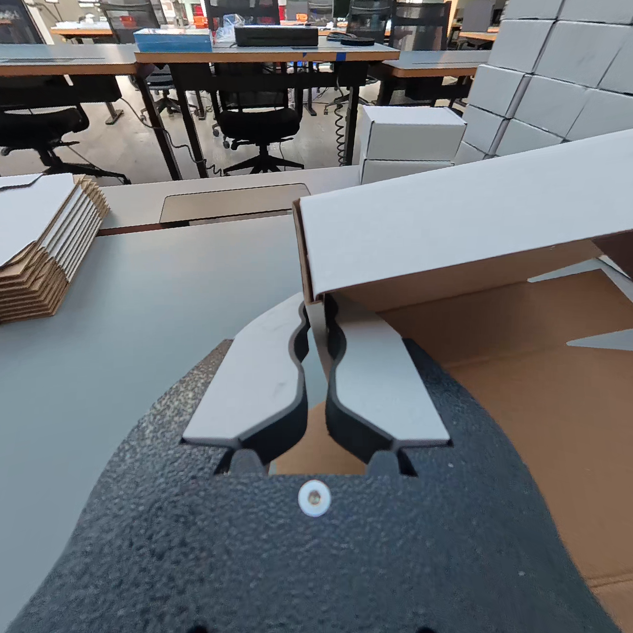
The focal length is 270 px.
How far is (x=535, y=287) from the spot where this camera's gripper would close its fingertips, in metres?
0.177

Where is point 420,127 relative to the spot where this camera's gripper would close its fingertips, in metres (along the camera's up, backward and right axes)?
(0.291, -0.281, 0.166)

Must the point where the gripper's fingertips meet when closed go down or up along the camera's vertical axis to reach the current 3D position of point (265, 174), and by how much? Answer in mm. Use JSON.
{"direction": "up", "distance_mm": 280}

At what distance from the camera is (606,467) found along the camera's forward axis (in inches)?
6.53

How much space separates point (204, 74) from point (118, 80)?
4.810 m

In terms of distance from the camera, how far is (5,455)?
19.9 centimetres

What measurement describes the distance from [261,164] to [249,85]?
0.601 metres

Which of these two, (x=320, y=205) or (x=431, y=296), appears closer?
(x=320, y=205)

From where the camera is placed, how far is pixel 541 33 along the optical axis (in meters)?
0.376

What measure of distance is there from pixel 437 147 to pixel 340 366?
1.668 ft

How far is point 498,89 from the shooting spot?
1.435 ft

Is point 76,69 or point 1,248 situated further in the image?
point 76,69

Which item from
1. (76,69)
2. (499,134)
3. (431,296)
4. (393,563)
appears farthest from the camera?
(76,69)

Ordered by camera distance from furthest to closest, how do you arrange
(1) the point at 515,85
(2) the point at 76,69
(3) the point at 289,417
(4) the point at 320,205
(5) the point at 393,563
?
(2) the point at 76,69 → (1) the point at 515,85 → (4) the point at 320,205 → (3) the point at 289,417 → (5) the point at 393,563

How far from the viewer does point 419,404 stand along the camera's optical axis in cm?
7.1

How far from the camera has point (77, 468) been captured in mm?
194

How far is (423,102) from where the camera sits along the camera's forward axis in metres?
1.766

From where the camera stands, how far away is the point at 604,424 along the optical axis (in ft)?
0.574

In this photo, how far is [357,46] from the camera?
4.573 feet

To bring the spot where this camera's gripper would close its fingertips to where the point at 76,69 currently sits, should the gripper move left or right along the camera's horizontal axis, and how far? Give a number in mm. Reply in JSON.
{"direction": "left", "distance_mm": 994}

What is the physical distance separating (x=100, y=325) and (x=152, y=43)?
1494 mm

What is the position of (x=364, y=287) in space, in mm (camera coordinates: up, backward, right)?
(18, -161, 29)

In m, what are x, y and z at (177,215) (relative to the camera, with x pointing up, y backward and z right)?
(0.164, -0.433, -0.227)

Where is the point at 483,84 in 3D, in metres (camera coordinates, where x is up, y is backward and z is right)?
(0.403, -0.461, 0.290)

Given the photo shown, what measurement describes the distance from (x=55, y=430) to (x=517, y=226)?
0.324 m

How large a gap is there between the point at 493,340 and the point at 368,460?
166mm
